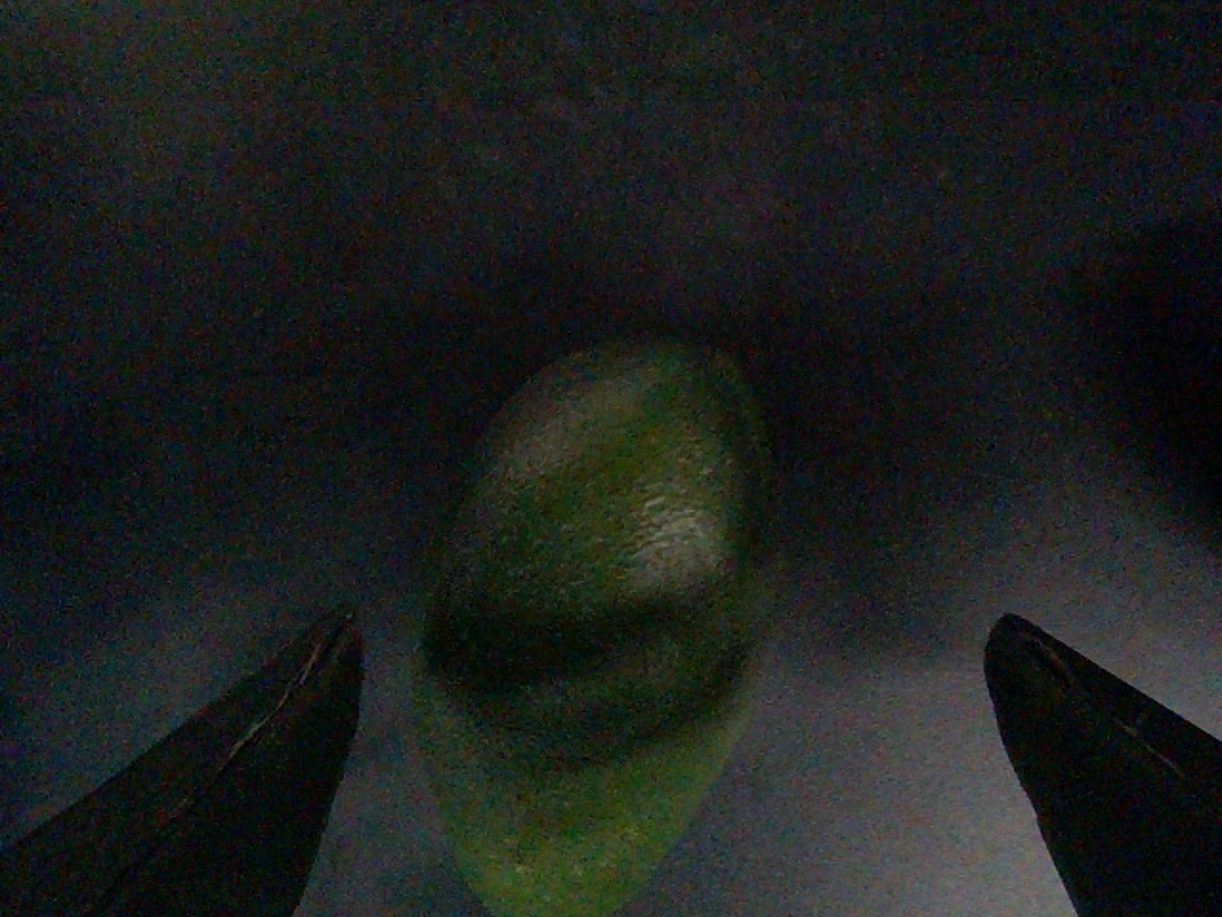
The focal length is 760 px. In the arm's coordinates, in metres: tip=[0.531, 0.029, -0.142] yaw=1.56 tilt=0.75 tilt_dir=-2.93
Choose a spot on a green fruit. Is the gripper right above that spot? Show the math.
Green fruit: pixel (596, 621)
Going straight down, the gripper lands at: (670, 638)
Error right in the picture ≈ -0.008 m
Error up in the picture ≈ 0.002 m
Picture right, in the arm's axes = (cos(yaw), sin(yaw)) = (cos(1.56), sin(1.56)) = (0.011, 1.000)
Picture up, in the arm's axes = (-sin(yaw), cos(yaw)) = (-1.000, 0.011)
Move = error right · picture right + error up · picture up = -0.008 · (0.011, 1.000) + 0.002 · (-1.000, 0.011) = (-0.002, -0.008) m
New position = tip + move = (0.531, 0.029) + (-0.002, -0.008) = (0.529, 0.021) m
Distance to move = √((-0.002)² + (-0.008)²) = 0.008 m
Lined up (within 0.02 m)? 0.008 < 0.02, so yes
